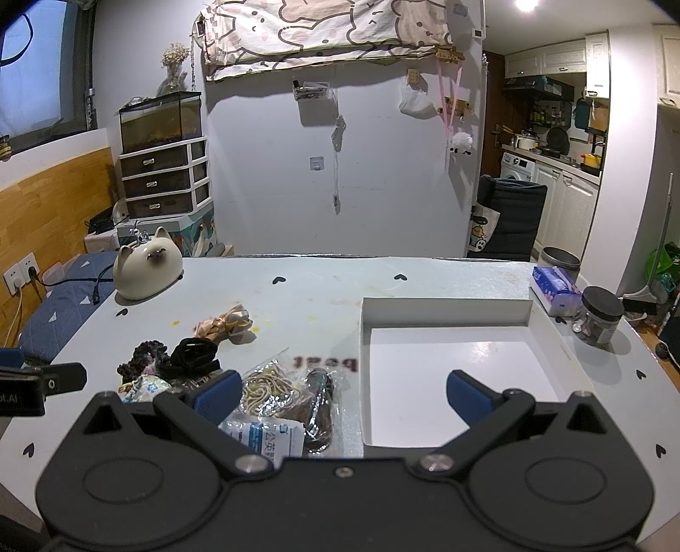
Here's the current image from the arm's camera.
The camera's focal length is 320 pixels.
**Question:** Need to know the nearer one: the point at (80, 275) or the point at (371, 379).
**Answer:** the point at (371, 379)

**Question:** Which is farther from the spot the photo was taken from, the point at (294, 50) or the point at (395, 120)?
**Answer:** the point at (395, 120)

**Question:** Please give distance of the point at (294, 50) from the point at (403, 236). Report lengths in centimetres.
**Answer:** about 91.7 centimetres

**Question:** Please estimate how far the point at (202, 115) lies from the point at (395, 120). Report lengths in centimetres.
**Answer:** about 81.0 centimetres

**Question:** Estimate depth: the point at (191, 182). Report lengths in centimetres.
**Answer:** about 104.6 centimetres

